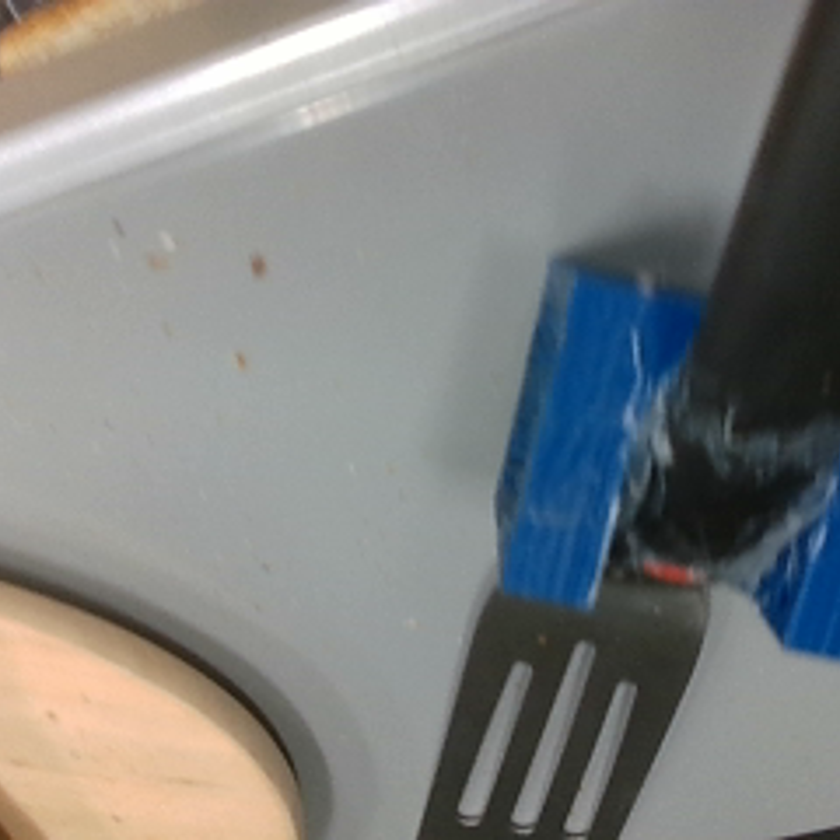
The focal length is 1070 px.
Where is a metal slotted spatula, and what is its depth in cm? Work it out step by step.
Position in the image: (568, 694)
Opposite edges: (463, 686), (662, 741)
Apparent span = √((662 − 463)² + (741 − 686)²) = 206 px
True span ≈ 4.2 cm
Depth = focal length × true span / apparent span = 1070 × 4.2 / 206 = 21.8 cm
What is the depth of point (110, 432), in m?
0.182
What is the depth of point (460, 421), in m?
0.180
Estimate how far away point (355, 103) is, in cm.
15.4
